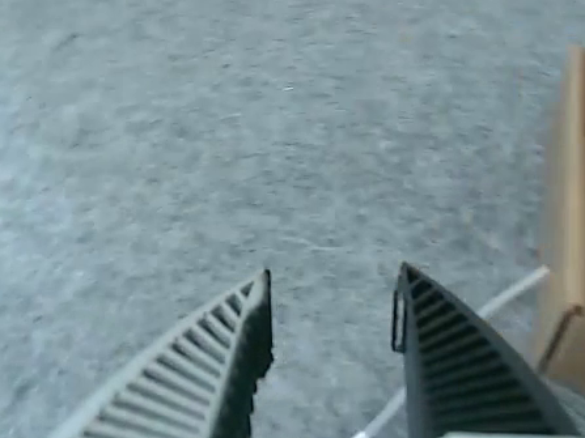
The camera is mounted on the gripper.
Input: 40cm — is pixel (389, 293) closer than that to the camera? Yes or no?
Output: yes
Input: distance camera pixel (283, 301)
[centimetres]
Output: Pixel (283, 301) is at a depth of 22.5cm.
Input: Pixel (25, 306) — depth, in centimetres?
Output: Relative to the camera, pixel (25, 306) sits at a depth of 23.6cm.
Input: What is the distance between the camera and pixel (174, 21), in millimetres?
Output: Measured from the camera, pixel (174, 21) is 337mm away.
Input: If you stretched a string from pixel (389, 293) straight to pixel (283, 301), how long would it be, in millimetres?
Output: A string stretched from pixel (389, 293) to pixel (283, 301) would measure 40mm.
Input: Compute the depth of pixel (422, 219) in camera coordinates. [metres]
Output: Relative to the camera, pixel (422, 219) sits at a depth of 0.241m.
